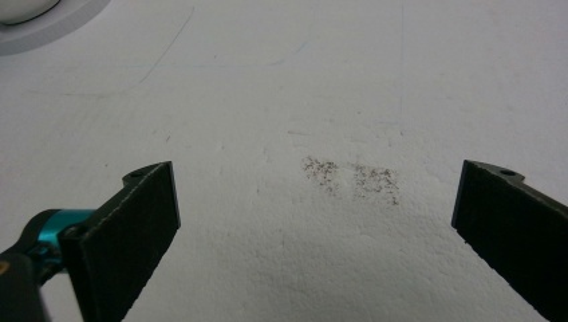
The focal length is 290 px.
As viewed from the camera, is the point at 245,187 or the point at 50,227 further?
the point at 245,187

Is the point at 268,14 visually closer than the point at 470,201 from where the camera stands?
No

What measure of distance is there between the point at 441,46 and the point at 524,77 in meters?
0.053

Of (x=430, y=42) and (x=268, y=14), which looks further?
(x=268, y=14)

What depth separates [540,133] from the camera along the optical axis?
0.149 m

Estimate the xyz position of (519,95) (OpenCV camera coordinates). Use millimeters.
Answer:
(135, -37, 165)

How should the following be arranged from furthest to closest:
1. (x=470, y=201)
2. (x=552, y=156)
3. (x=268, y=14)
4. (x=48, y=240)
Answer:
(x=268, y=14), (x=552, y=156), (x=470, y=201), (x=48, y=240)

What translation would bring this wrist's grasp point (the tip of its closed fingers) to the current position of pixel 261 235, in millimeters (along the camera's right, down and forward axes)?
(-20, 31, 33)

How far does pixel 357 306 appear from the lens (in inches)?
4.73

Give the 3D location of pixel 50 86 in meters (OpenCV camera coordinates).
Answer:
(-0.216, -0.068, 0.267)

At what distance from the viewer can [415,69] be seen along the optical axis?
19.2 cm

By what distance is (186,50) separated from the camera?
0.846 feet

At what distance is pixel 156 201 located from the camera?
0.269ft

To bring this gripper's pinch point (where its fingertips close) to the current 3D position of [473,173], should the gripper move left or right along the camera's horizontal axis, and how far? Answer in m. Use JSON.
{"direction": "right", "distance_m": 0.047}

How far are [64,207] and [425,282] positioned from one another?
20.5cm

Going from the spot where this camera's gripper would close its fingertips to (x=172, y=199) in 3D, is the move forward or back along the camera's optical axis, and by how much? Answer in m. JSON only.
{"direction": "back", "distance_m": 0.021}

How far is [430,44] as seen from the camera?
20.3 centimetres

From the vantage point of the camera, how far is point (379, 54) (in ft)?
0.681

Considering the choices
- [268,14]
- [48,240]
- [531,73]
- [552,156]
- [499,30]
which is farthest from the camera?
[268,14]

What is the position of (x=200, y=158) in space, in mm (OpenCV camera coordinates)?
(-52, -1, 182)

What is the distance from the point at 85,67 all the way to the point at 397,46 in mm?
278

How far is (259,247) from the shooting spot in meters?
0.142

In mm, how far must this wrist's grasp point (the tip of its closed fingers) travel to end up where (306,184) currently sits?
46

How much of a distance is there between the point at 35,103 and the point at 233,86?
0.185 metres

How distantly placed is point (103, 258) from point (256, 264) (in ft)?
0.283

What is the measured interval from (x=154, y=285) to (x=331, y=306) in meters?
0.085

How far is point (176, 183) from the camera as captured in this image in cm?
17.5
